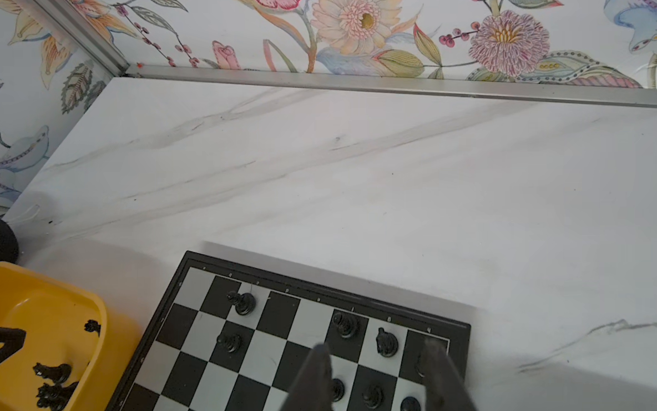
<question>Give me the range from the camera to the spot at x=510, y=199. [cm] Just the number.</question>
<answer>36.3</answer>
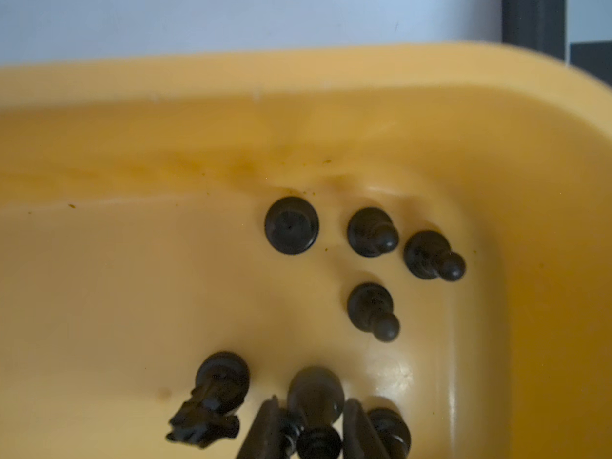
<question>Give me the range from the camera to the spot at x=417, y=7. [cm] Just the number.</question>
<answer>10.9</answer>
